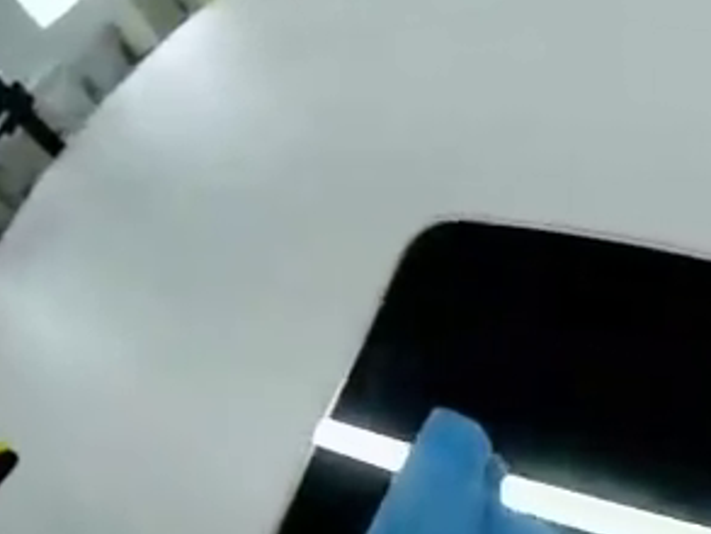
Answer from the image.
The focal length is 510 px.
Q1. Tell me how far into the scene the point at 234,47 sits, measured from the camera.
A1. 482 millimeters

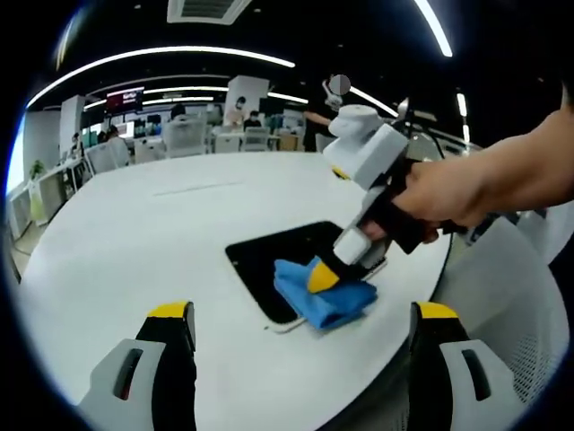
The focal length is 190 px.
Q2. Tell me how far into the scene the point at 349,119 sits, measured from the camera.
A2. 143 millimeters

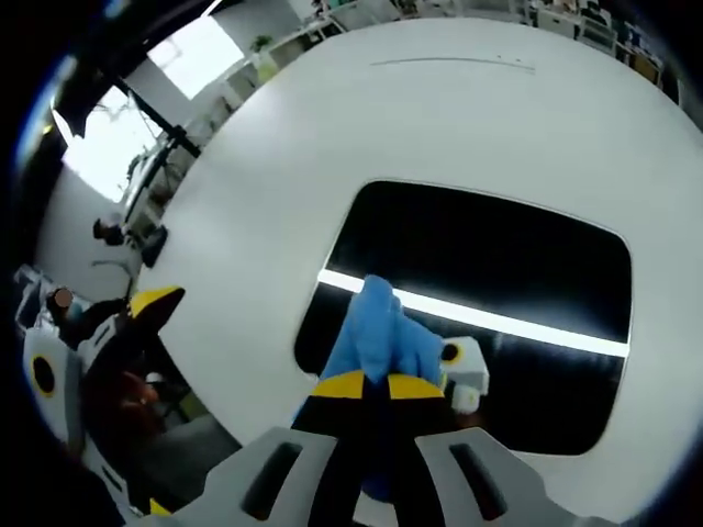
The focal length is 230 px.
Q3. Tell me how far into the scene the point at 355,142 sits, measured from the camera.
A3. 222 millimeters

